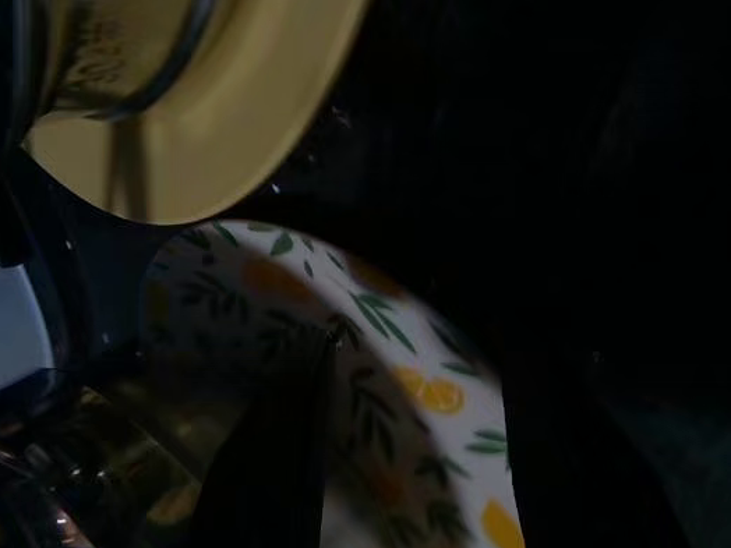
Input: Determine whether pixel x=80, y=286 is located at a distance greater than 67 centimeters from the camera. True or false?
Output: False.
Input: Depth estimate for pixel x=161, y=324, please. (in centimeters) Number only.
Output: 21.9
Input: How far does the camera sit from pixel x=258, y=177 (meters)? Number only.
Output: 0.134
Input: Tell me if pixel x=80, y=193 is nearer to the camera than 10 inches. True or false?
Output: True.
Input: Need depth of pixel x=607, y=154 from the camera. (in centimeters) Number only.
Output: 10.4
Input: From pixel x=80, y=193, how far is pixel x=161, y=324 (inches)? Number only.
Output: 2.2
